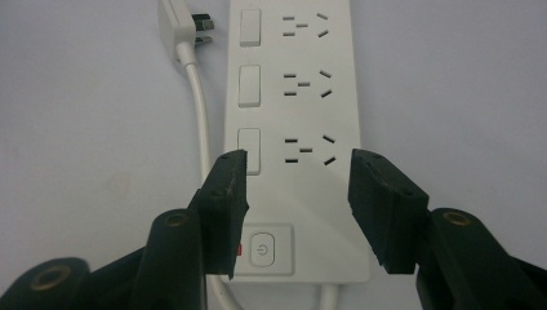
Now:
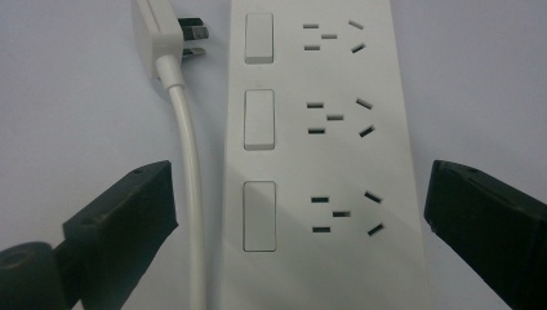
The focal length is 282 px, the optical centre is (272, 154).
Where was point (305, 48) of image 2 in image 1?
[283, 34]
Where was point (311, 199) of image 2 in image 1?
[285, 140]
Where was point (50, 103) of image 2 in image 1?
[99, 80]
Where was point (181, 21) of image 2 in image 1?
[194, 16]
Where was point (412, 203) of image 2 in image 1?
[356, 143]
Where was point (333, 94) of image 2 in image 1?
[303, 68]
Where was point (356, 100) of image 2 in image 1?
[320, 71]
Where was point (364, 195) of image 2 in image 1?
[322, 138]
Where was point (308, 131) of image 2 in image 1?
[284, 93]
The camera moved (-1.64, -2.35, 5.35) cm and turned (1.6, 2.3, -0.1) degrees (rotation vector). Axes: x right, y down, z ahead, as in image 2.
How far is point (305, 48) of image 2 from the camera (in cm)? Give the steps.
In image 1: (283, 34)
Lens distortion: small
With the camera's turn undone = (283, 34) rotated by (-1.6, -2.3, 0.1) degrees = (272, 43)
Parallax in x = 272 - 305 = -33 px
Pixels from centre = 272 - 272 = 0 px
Depth = (focal length · move right - pixels from centre · move ahead) / parallax = (282 · (-1.64) - 0 · 5.35) / (-33) = (-462.48 - 0) / (-33) = -462.48 / (-33) = 14.0 cm
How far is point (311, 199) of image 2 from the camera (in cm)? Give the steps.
In image 1: (285, 140)
Lens distortion: small
With the camera's turn undone = (285, 140) rotated by (-1.6, -2.3, 0.1) degrees = (274, 148)
Parallax in y = 148 - 199 = -51 px
Pixels from centre = 148 - 154 = -6 px
Depth = (focal length · move down - pixels from centre · move ahead) / parallax = (282 · (-2.35) - (-6) · 5.35) / (-51) = (-662.7 - (-32.1)) / (-51) = -630.6 / (-51) = 12.4 cm
